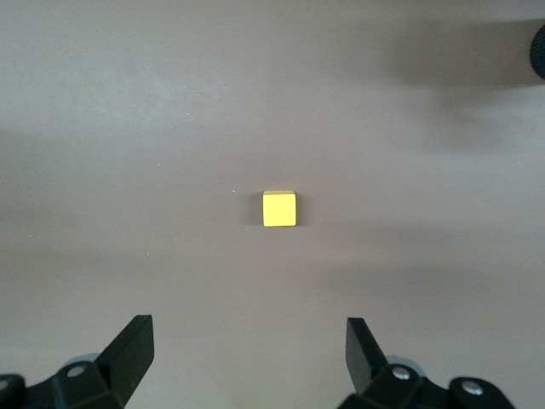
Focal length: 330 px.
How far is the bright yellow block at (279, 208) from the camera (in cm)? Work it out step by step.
Real size: about 5.4 cm
Endpoints: (279, 191), (279, 226)
Size in the image = 226 - 191 = 35 px
Distance = focal length * real size / size in the image = 330 * 5.4 / 35 = 50.9 cm
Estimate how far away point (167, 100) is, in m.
0.528
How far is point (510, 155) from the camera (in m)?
0.532
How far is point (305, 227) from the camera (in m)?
0.561
